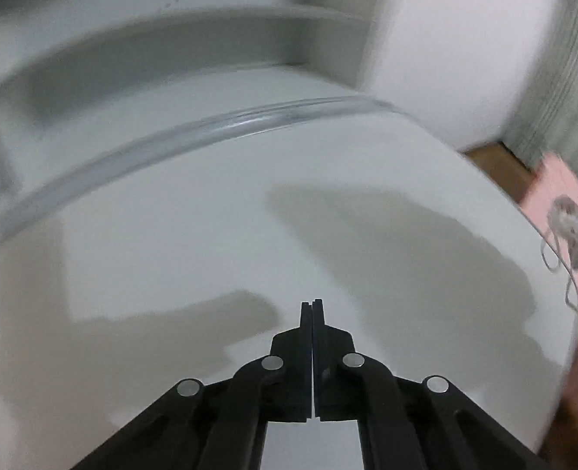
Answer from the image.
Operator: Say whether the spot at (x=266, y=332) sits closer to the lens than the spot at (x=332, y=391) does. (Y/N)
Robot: N
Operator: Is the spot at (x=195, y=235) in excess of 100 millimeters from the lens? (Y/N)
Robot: Y
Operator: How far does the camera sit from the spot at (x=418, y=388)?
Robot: 63 millimeters
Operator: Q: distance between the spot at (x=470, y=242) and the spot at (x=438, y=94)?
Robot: 1012 millimeters
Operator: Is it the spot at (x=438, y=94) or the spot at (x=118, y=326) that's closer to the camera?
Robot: The spot at (x=118, y=326)
